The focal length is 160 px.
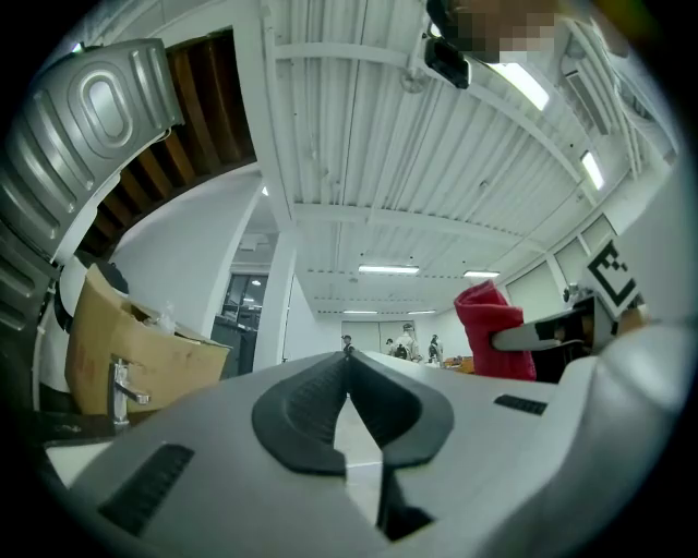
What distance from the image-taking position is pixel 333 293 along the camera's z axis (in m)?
4.873

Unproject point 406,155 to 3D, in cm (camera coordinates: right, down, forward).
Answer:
(65.6, -128.3, 149.5)

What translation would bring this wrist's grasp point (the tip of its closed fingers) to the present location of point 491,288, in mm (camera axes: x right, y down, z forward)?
(164, -36, 47)

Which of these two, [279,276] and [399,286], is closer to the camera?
[279,276]

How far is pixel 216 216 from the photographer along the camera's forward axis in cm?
115.9

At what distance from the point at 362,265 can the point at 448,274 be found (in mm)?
2599

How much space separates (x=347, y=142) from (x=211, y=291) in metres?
1.751

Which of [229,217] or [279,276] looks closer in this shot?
[229,217]

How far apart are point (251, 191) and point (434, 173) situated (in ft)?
6.664

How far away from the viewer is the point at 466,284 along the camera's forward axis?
4395 mm

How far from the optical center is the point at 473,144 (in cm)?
124.8

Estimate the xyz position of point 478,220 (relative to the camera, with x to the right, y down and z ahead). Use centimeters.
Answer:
(225.2, -90.1, 227.9)

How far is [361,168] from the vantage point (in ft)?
5.439

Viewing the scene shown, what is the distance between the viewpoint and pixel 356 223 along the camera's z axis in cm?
244.2

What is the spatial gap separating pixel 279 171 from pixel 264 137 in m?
0.361

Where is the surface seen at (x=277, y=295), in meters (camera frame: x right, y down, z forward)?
(-0.766, 0.252, 1.763)

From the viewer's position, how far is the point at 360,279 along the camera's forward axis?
408.8cm

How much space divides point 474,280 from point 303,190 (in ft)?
16.065

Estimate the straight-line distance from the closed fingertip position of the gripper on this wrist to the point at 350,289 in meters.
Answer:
4.500

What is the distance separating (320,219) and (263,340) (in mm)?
1588

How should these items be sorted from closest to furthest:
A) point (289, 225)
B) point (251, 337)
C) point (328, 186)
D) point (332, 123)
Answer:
point (332, 123) < point (251, 337) < point (328, 186) < point (289, 225)

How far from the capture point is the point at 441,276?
4013mm

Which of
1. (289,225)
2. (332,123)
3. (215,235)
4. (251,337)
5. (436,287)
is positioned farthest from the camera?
(436,287)

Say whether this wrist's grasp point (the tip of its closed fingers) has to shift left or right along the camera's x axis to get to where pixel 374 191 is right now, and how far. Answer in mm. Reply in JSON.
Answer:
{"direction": "right", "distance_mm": 357}

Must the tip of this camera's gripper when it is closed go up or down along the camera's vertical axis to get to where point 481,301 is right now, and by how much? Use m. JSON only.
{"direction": "up", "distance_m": 0.021}

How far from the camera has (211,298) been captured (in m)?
0.848
